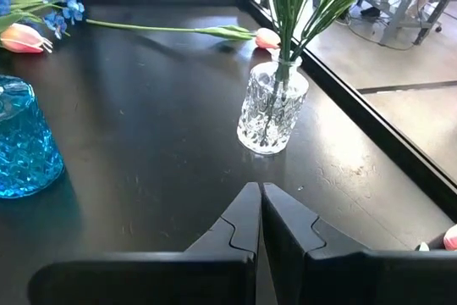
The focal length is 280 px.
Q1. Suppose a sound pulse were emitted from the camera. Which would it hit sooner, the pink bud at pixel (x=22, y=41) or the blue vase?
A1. the blue vase

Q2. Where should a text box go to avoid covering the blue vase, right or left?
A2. right

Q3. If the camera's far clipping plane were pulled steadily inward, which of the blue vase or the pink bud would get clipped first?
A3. the pink bud

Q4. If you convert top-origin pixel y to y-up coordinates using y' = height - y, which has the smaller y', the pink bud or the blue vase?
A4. the blue vase

